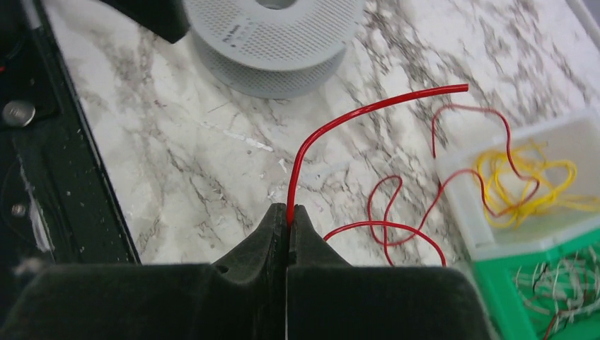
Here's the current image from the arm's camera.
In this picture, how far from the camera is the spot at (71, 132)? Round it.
33 cm.
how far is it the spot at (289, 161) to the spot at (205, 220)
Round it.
11 cm.
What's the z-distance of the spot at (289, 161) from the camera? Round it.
36 cm.
